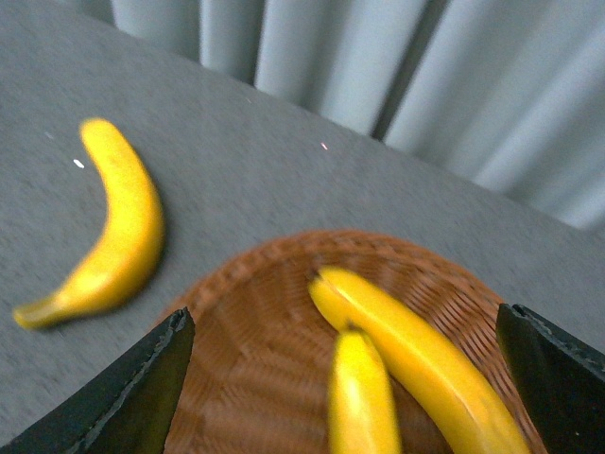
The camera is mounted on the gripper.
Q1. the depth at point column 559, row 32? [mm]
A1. 331 millimetres, roughly.

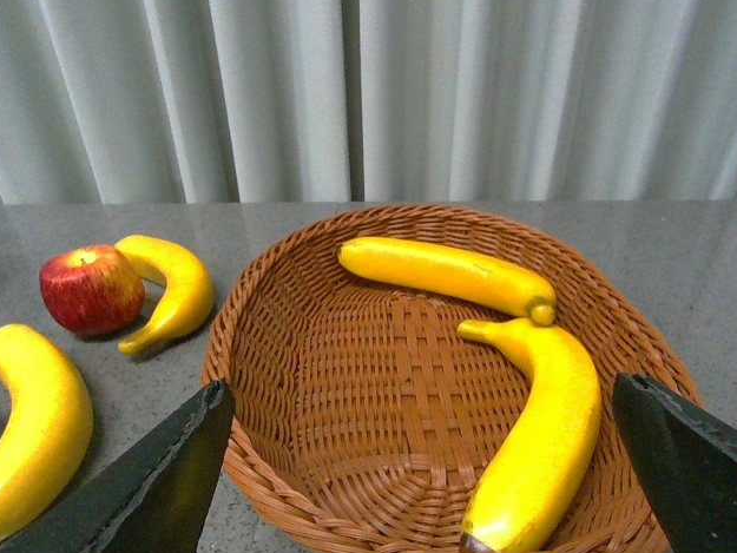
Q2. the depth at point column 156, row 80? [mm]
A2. 599 millimetres, roughly.

